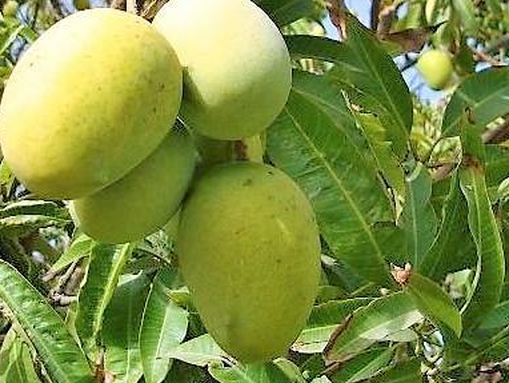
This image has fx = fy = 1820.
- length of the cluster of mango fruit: 19.4 centimeters.
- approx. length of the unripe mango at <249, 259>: 10.0 centimeters.
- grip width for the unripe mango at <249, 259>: 7.1 centimeters.
